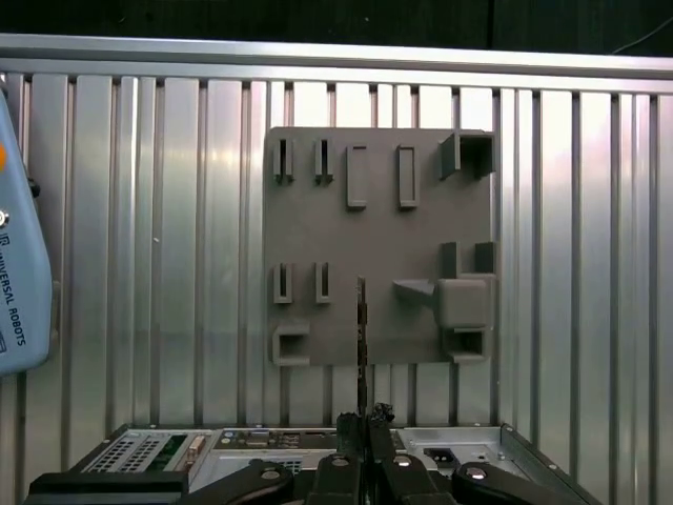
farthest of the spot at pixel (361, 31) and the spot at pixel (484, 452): The spot at pixel (361, 31).
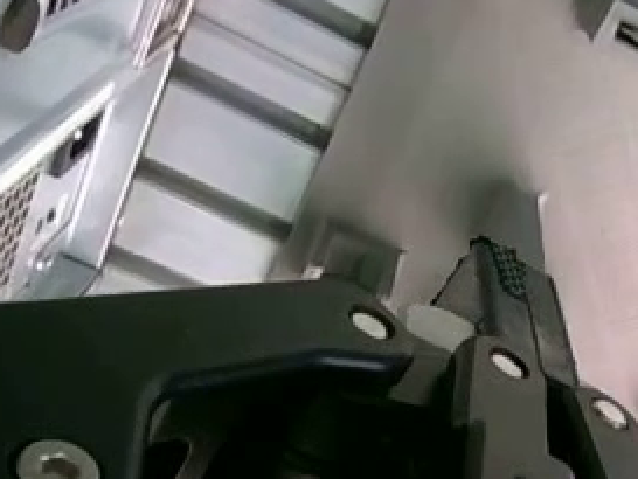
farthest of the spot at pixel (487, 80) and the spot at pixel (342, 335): The spot at pixel (487, 80).
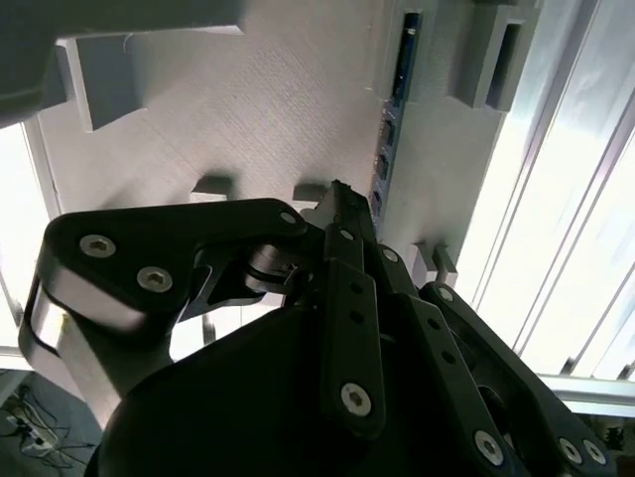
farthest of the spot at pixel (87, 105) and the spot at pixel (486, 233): The spot at pixel (486, 233).
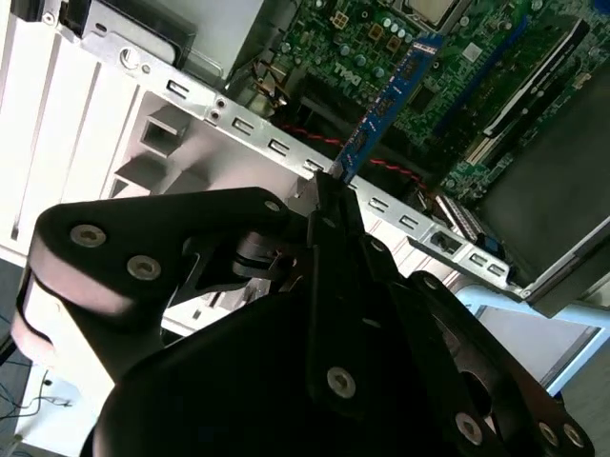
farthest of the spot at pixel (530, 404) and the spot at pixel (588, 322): The spot at pixel (588, 322).
